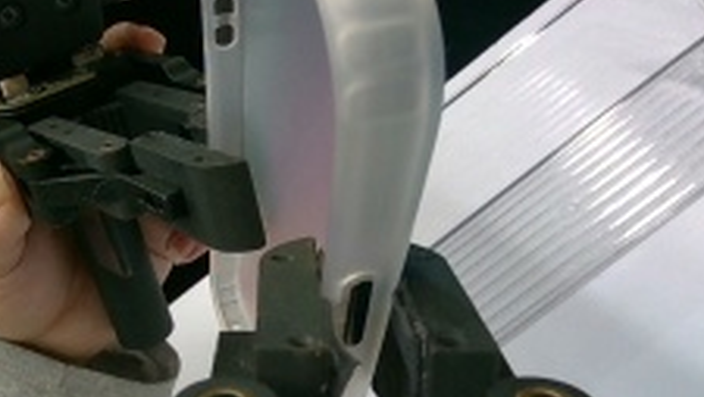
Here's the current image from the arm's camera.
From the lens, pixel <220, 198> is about 6.1 in away.
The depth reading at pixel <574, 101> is 17.4 in.
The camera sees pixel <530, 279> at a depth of 13.8 in.
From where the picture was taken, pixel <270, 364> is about 2.9 in away.
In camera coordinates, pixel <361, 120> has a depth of 2.9 in.
